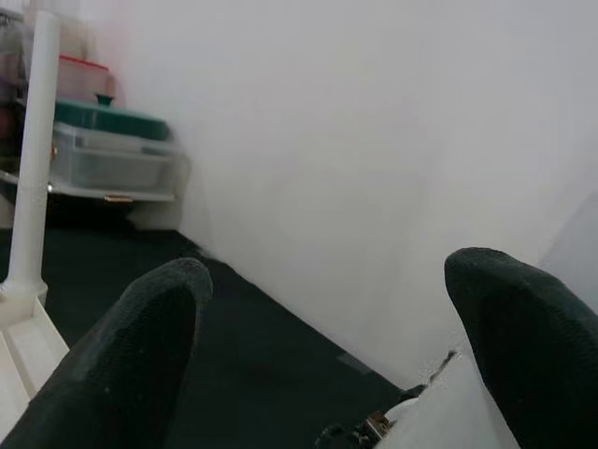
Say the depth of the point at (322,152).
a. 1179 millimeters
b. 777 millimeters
b. 777 millimeters
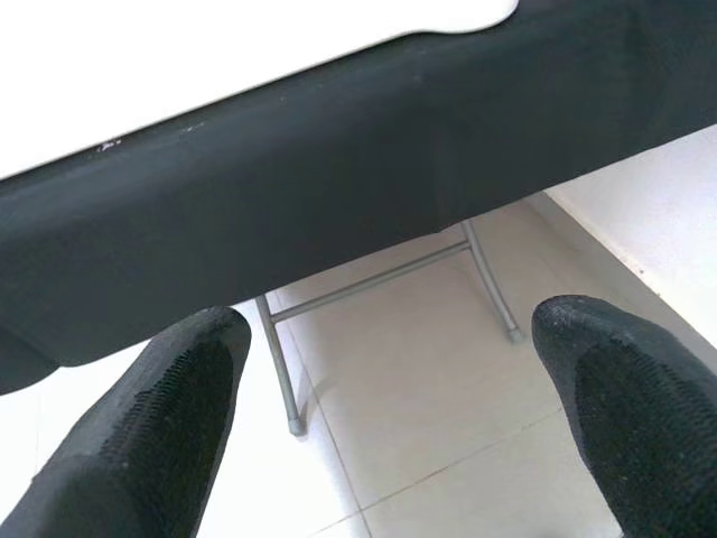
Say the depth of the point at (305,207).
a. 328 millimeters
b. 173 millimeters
a. 328 millimeters
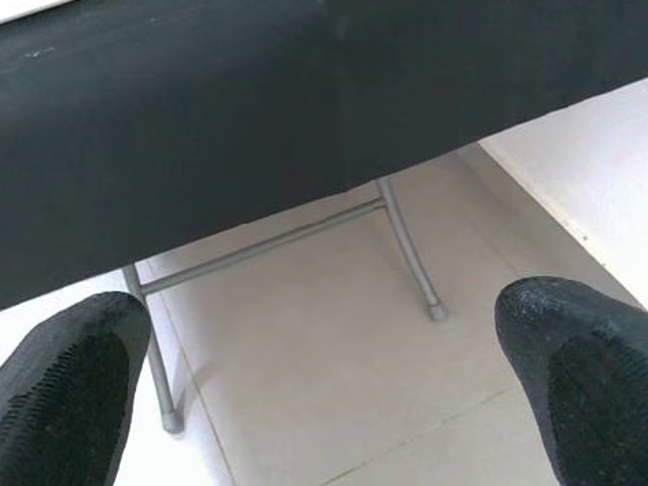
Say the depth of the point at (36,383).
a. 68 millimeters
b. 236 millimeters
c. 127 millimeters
a. 68 millimeters
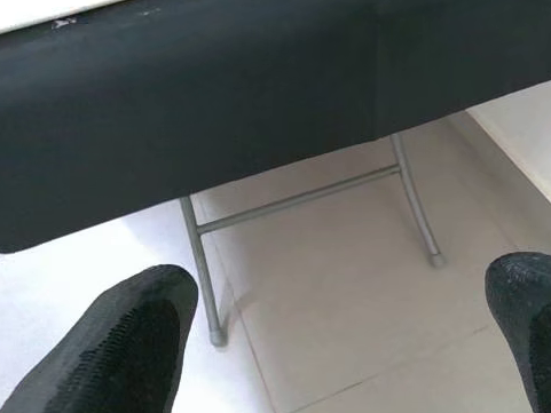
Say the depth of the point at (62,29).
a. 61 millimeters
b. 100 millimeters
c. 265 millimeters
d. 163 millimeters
c. 265 millimeters
